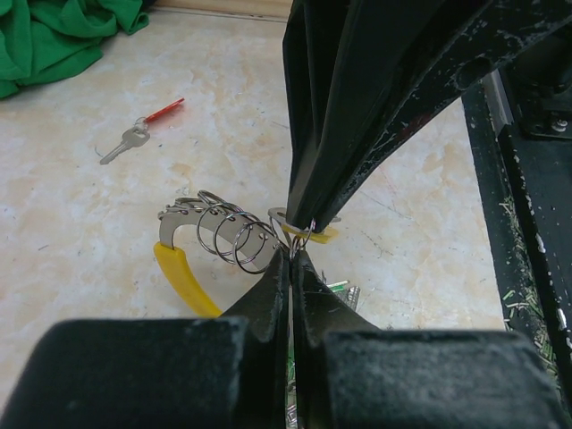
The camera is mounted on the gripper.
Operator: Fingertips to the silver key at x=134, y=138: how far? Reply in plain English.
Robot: 26.2 cm, roughly.
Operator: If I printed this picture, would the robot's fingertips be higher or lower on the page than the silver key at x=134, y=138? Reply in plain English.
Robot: The robot's fingertips are lower in the picture.
